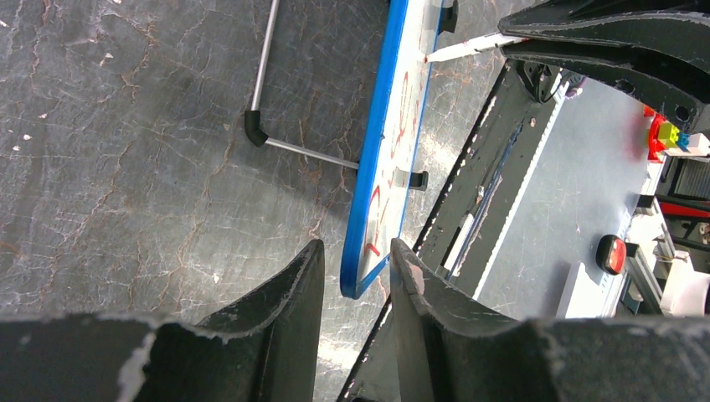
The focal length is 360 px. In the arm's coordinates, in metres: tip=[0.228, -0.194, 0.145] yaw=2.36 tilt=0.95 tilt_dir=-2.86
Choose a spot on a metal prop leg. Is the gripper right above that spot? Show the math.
Metal prop leg: at (257, 136)
Where the gripper would land: (356, 247)
Gap right in the picture ≈ 0.006 m (measured in the arm's xy plane; from this camera angle, the point appears left of the landing spot)
Gap up in the picture ≈ 0.057 m
Picture right, in the arm's axes = (cos(yaw), sin(yaw)) = (cos(2.36), sin(2.36)) = (-0.710, 0.704)
Picture up, in the arm's axes = (-sin(yaw), cos(yaw)) = (-0.704, -0.710)
Move = gap right * picture right + gap up * picture up = 0.006 * (-0.710, 0.704) + 0.057 * (-0.704, -0.710) = (-0.044, -0.036) m
Target = tip + move = (0.228, -0.194) + (-0.044, -0.036) = (0.184, -0.230) m
Distance to move = sqrt((-0.044)^2 + (-0.036)^2) = 0.057 m
Lined up (within 0.02 m)? 0.057 >= 0.02, so no
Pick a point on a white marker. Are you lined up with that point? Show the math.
White marker: at (491, 41)
Where the gripper would land: (356, 247)
Gap right in the picture ≈ 0.126 m
Gap up in the picture ≈ 0.113 m
Picture right, in the arm's axes = (cos(yaw), sin(yaw)) = (cos(2.36), sin(2.36)) = (-0.710, 0.704)
Picture up, in the arm's axes = (-sin(yaw), cos(yaw)) = (-0.704, -0.710)
Move = gap right * picture right + gap up * picture up = 0.126 * (-0.710, 0.704) + 0.113 * (-0.704, -0.710) = (-0.169, 0.008) m
Target = tip + move = (0.228, -0.194) + (-0.169, 0.008) = (0.059, -0.186) m
Distance to move = sqrt((-0.169)^2 + 0.008^2) = 0.169 m
Lined up (within 0.02 m)? 0.169 >= 0.02, so no
